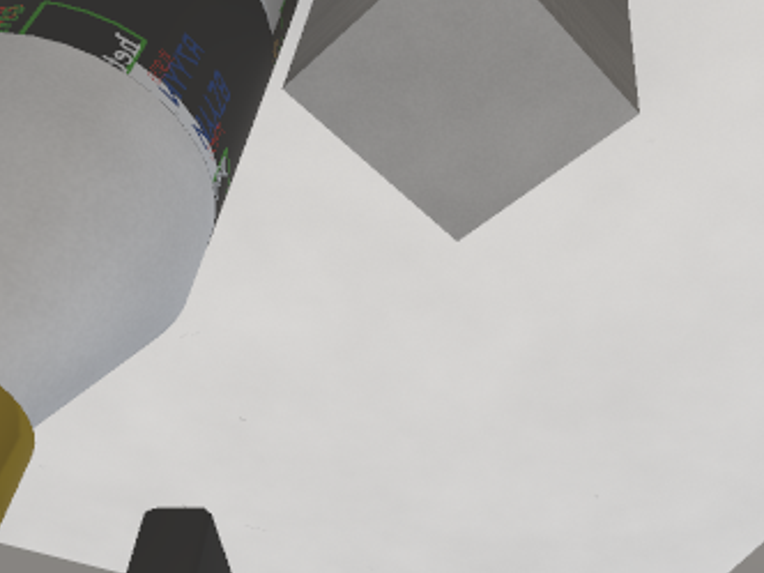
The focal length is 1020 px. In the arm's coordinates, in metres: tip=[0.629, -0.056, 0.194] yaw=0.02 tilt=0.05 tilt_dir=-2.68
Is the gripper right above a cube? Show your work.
Cube: pixel (465, 74)
Where the gripper would land: (523, 91)
Error right in the image ≈ -0.012 m
Error up in the image ≈ 0.004 m
Image right, in the arm's axes = (cos(yaw), sin(yaw)) = (cos(0.02), sin(0.02)) = (1.000, 0.020)
Image up, in the arm's axes = (-sin(yaw), cos(yaw)) = (-0.020, 1.000)
Move = error right · image right + error up · image up = -0.012 · (1.000, 0.020) + 0.004 · (-0.020, 1.000) = (-0.012, 0.004) m
Target = tip + move = (0.629, -0.056) + (-0.012, 0.004) = (0.617, -0.052) m
Length of the move = √((-0.012)² + 0.004²) = 0.013 m
Lined up (within 0.02 m)? 0.013 < 0.02, so yes
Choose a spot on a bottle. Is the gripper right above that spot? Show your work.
Bottle: pixel (19, 233)
Where the gripper would land: (523, 91)
Error right in the image ≈ -0.068 m
Error up in the image ≈ 0.025 m, ignoring height (the point only appears below the landing spot because of the viewpoint)
Image right, in the arm's axes = (cos(yaw), sin(yaw)) = (cos(0.02), sin(0.02)) = (1.000, 0.020)
Image up, in the arm's axes = (-sin(yaw), cos(yaw)) = (-0.020, 1.000)
Move = error right · image right + error up · image up = -0.068 · (1.000, 0.020) + 0.025 · (-0.020, 1.000) = (-0.069, 0.024) m
Target = tip + move = (0.629, -0.056) + (-0.069, 0.024) = (0.560, -0.032) m
Length of the move = √((-0.069)² + 0.024²) = 0.073 m
Lined up (within 0.02 m)? 0.073 ≥ 0.02, so no
